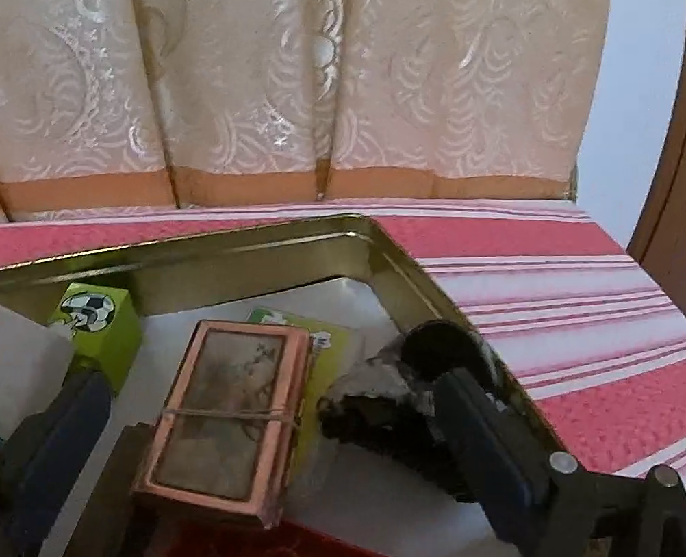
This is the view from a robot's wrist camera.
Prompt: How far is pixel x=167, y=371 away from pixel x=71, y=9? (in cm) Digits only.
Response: 22.8

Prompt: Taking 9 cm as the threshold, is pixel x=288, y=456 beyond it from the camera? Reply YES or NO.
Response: YES

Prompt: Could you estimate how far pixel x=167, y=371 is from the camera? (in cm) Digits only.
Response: 17.6

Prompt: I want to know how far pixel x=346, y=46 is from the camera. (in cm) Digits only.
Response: 24.1

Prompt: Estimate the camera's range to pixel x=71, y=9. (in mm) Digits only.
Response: 180

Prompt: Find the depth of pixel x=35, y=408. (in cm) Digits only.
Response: 11.6

